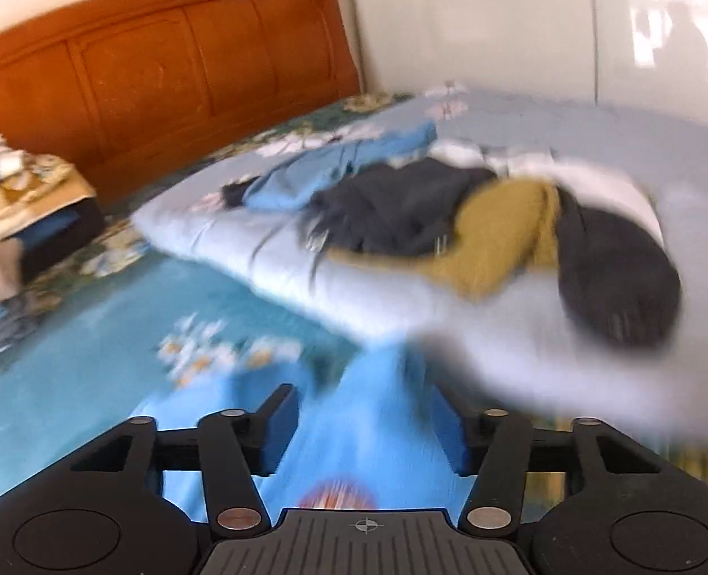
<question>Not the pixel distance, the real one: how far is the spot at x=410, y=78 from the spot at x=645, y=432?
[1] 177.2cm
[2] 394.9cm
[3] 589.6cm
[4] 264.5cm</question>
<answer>1</answer>
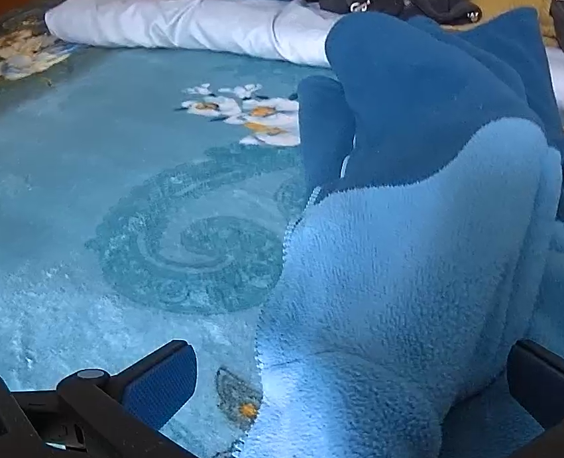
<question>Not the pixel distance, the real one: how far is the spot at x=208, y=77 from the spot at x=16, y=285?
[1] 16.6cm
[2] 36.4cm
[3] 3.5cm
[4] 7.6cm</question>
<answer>2</answer>
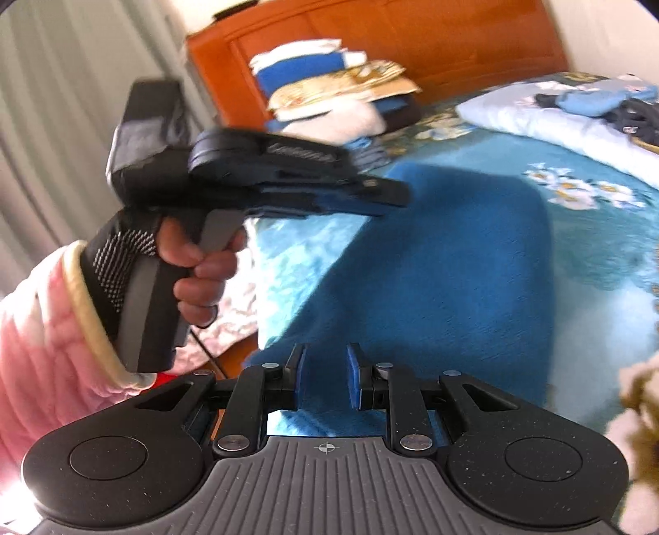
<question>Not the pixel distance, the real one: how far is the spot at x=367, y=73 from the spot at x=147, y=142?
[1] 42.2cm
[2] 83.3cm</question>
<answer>2</answer>
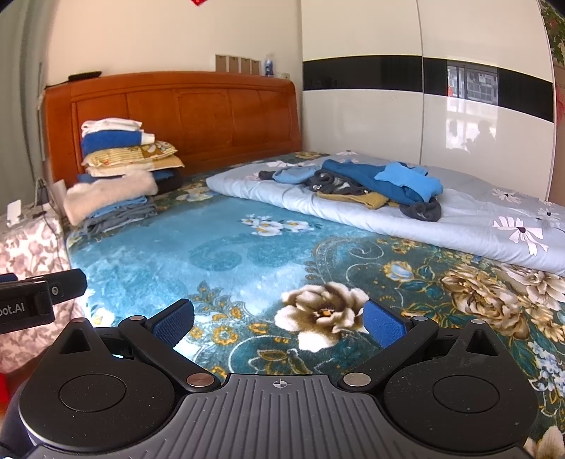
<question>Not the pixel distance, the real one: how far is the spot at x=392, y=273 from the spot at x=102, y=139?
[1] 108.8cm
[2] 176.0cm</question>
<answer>1</answer>
